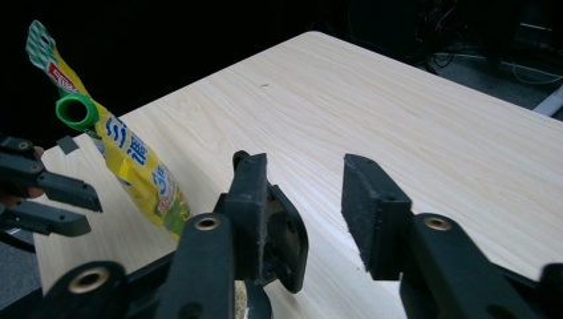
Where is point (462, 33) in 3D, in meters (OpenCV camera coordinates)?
(1.081, -0.745, 1.702)

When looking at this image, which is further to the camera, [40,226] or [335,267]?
[335,267]

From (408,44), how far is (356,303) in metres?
1.51

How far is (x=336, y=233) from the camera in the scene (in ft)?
0.99

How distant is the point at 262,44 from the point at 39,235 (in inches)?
54.12

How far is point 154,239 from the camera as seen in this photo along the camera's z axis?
316mm

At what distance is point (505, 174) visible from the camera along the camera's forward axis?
33.2 cm

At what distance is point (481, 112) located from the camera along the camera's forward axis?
16.14 inches

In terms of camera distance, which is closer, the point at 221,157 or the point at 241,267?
the point at 241,267

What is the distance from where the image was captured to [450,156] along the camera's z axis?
35.8 centimetres

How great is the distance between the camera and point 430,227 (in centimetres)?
6.8

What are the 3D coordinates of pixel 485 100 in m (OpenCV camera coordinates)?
(0.305, -0.088, 0.428)

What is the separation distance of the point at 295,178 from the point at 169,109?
268 mm

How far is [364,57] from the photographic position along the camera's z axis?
54.5 centimetres

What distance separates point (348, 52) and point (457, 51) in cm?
147.2

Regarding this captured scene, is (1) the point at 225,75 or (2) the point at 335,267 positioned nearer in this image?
(2) the point at 335,267

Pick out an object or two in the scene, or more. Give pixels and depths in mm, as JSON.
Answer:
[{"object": "pouch", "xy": [137, 173], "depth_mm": 220}, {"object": "lid", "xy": [282, 245], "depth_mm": 162}]

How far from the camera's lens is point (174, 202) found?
27.0cm
